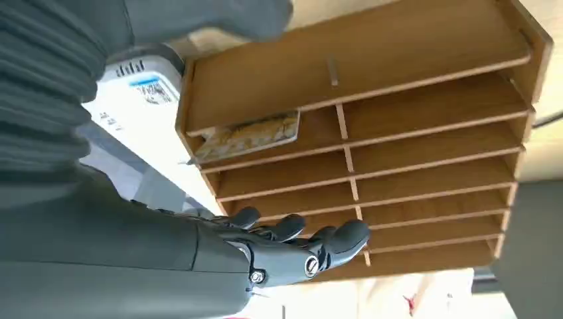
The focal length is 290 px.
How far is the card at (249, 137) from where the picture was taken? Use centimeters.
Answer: 15.7
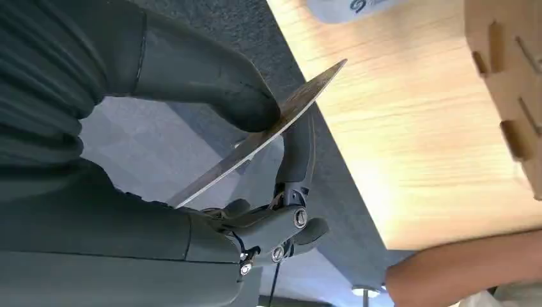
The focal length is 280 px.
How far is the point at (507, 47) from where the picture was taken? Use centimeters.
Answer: 12.2
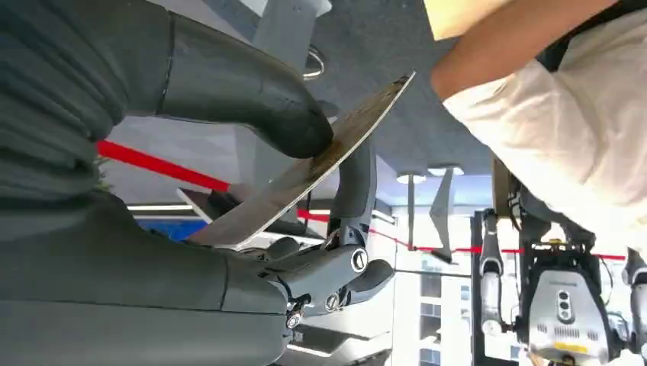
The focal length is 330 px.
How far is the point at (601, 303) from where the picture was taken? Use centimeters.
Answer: 131.6
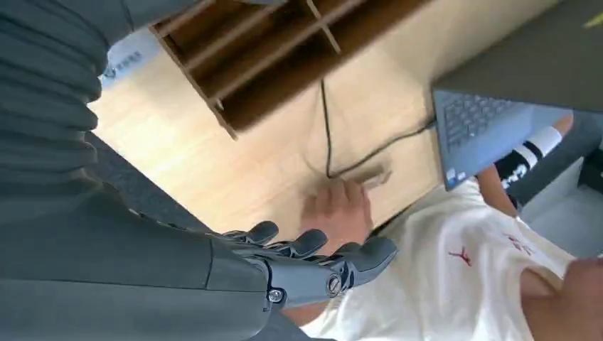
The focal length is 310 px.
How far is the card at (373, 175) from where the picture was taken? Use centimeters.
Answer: 51.5
